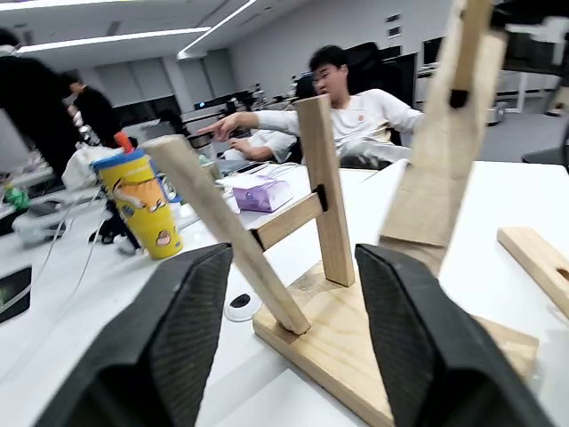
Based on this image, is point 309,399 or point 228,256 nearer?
point 228,256

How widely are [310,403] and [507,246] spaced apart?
31.9cm

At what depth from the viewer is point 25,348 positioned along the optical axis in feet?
1.283

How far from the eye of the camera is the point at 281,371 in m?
0.270

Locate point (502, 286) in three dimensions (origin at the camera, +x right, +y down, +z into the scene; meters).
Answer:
(0.242, 0.062, 0.307)

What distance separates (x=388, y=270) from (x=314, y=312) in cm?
24.2

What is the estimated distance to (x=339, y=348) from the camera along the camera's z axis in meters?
0.253

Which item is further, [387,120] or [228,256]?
[387,120]

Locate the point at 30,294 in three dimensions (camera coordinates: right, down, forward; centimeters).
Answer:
(-52.2, 12.4, 53.6)

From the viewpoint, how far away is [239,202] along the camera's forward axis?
2.278 feet

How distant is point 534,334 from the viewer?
250 millimetres

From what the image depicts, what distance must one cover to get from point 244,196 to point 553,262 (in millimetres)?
565

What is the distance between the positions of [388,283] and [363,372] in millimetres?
194

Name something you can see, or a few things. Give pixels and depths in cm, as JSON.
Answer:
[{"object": "yellow cup", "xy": [141, 201], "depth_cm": 49.5}]

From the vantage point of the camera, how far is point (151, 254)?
55.5 centimetres

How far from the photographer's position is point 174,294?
6.1cm

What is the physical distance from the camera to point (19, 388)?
0.321m
